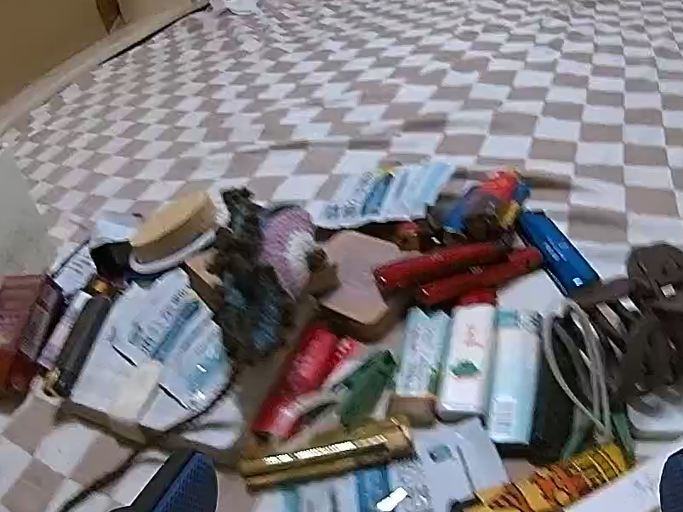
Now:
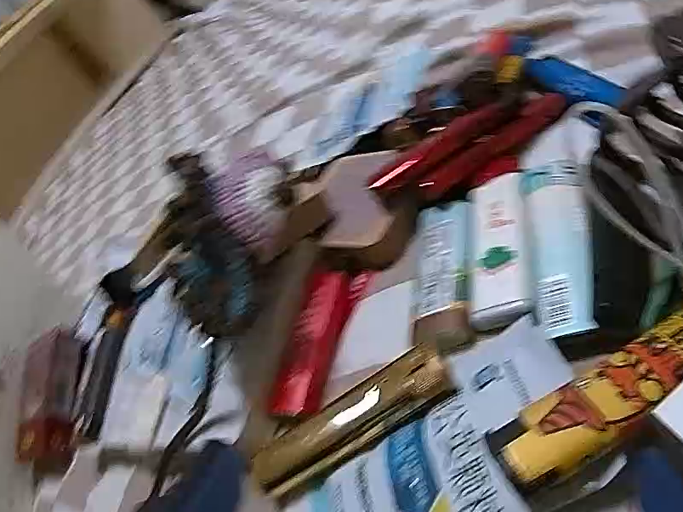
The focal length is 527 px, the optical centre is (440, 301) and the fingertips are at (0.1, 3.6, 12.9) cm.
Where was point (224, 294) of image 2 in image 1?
[252, 329]
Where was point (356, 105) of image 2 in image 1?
[370, 188]
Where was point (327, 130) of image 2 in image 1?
[336, 195]
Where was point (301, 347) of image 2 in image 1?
[293, 384]
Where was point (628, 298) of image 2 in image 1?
[555, 435]
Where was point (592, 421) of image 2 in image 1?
[523, 508]
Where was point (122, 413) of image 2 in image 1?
[102, 381]
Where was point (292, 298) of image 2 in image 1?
[293, 342]
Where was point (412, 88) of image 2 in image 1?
[426, 200]
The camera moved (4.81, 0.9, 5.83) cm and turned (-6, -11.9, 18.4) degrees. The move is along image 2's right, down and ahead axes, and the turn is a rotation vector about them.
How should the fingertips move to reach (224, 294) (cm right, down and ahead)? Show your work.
Same point in image 1: (252, 329)
Lens distortion: small
With the camera's turn undone = (252, 329) rotated by (6, 11.9, -18.4) degrees = (376, 312)
Disparity in x = 376 - 224 = 152 px
Pixels from centre = 376 - 440 = -64 px
Depth = (focal length * move right - pixels from centre * move ahead) / disparity = (527 * 4.81 - (-64) * 5.83) / 152 = (2534.87 - (-373.12)) / 152 = 2907.99 / 152 = 19.1 cm
Right of the camera: about -8.4 cm
Down from the camera: about -0.3 cm
From the fingertips = (right, down, depth) - fingertips = (-8.4, -0.3, 19.1) - (0.1, 3.6, 12.9) = (-8.5, -3.9, 6.2) cm
Would the fingertips close on that exact spot? no
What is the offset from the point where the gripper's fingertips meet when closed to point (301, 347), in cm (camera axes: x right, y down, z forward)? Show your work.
Same point in image 1: (293, 384)
Lens distortion: small
With the camera's turn undone = (293, 384) rotated by (6, 11.9, -18.4) degrees = (429, 350)
Disparity in x = 429 - 301 = 128 px
Pixels from centre = 429 - 440 = -11 px
Depth = (focal length * move right - pixels from centre * move ahead) / disparity = (527 * 4.81 - (-11) * 5.83) / 128 = (2534.87 - (-64.13)) / 128 = 2599 / 128 = 20.3 cm
Right of the camera: about -5.5 cm
Down from the camera: about 1.8 cm
From the fingertips = (right, down, depth) - fingertips = (-5.5, 1.8, 20.3) - (0.1, 3.6, 12.9) = (-5.6, -1.8, 7.4) cm
Would the fingertips close on that exact spot? no
